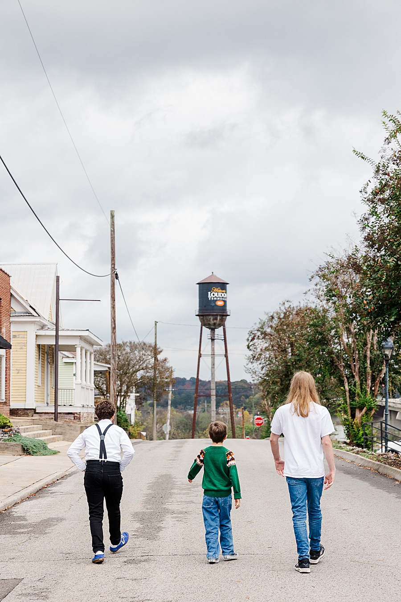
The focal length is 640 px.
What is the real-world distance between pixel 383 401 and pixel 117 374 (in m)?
24.7

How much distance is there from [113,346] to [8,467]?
12.9 metres

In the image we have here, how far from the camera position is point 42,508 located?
10.4 metres

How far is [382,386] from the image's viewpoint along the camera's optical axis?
2881 centimetres

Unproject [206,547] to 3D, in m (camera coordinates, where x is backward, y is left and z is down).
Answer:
(-7.05, -0.06, 2.73)

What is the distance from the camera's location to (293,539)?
7.42 m

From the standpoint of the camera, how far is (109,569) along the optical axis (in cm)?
619

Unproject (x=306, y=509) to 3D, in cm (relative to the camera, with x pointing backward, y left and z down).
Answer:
(-589, -98, 192)

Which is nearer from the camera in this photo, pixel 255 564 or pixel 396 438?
pixel 255 564

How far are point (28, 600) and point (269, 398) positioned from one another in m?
37.9

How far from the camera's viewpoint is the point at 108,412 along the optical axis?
6660 mm

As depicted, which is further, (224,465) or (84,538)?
(84,538)

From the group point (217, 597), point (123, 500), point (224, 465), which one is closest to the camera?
point (217, 597)

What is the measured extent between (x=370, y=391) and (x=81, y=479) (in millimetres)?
14353

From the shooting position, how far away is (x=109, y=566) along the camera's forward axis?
6.32 m

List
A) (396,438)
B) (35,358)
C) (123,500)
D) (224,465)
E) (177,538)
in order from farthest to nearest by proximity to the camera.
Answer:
(35,358), (396,438), (123,500), (177,538), (224,465)

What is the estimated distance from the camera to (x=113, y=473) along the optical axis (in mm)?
6480

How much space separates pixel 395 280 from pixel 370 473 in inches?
193

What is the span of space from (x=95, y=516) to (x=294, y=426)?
7.27ft

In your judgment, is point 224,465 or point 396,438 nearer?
point 224,465

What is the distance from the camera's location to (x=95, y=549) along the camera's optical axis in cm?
636

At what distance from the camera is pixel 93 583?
570 centimetres

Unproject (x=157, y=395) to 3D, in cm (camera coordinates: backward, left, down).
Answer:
(-5309, 362, 784)
